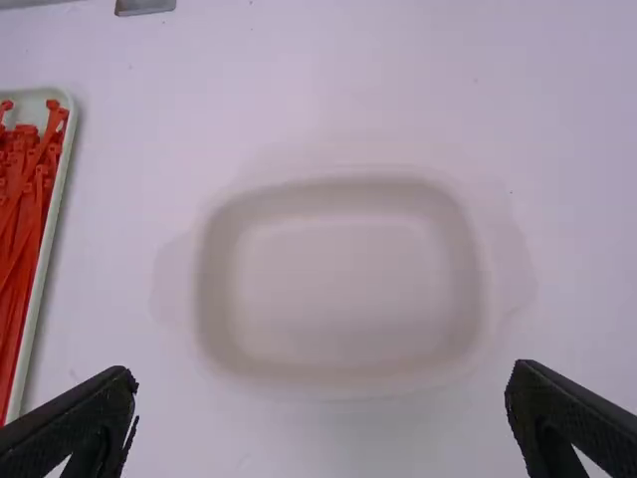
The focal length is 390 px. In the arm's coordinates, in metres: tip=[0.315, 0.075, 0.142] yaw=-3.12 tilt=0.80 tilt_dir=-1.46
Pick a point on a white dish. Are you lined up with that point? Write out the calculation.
White dish: pixel (345, 286)
Going straight down, the gripper lands at: (345, 384)
Error right in the picture ≈ 0.000 m
Error up in the picture ≈ 0.065 m
Picture right, in the arm's axes = (cos(yaw), sin(yaw)) = (cos(-3.12), sin(-3.12)) = (-1.000, -0.022)
Picture up, in the arm's axes = (-sin(yaw), cos(yaw)) = (0.022, -1.000)
Move = error right × picture right + error up × picture up = 0.000 × (-1.000, -0.022) + 0.065 × (0.022, -1.000) = (0.001, -0.065) m
Goal = tip + move = (0.315, 0.075) + (0.001, -0.065) = (0.316, 0.010) m
Distance to move = √(0.001² + (-0.065)²) = 0.065 m
Lined up (within 0.02 m)? 0.065 ≥ 0.02, so no
